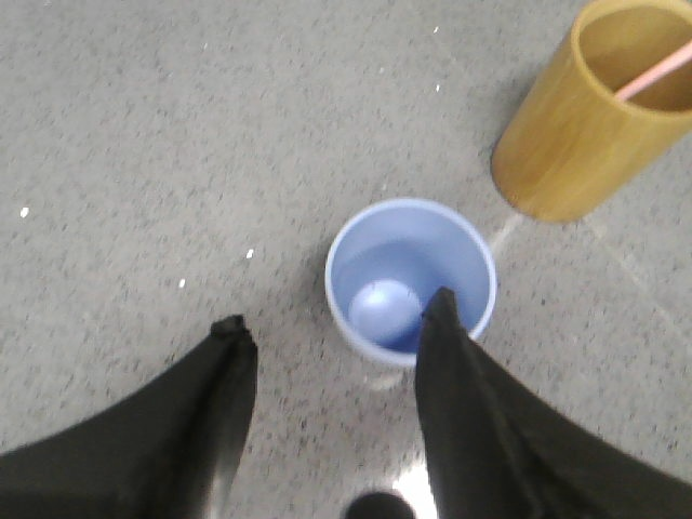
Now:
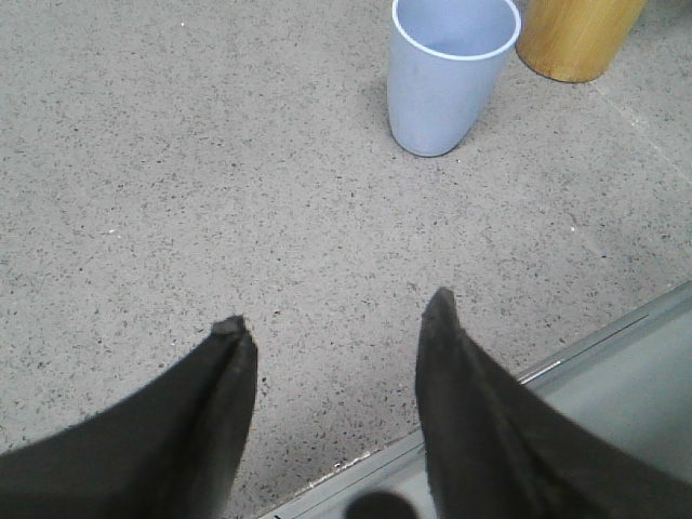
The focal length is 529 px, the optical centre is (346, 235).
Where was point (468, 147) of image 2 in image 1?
hidden
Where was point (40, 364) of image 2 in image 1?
out of view
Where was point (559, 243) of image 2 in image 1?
hidden
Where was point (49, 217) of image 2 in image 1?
out of view
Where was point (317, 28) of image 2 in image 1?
[245, 163]
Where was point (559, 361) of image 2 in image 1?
out of view
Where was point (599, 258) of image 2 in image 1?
hidden
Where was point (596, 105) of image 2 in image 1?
[591, 254]
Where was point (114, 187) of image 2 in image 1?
hidden
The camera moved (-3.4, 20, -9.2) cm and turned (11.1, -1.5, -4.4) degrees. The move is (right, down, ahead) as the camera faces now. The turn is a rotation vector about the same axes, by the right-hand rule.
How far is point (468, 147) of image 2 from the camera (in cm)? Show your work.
Match in image 1: hidden, so can't triangulate
Depth ≈ 40.7 cm
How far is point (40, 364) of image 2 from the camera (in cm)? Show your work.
Match in image 1: out of view, so can't triangulate
Depth ≈ 31.0 cm
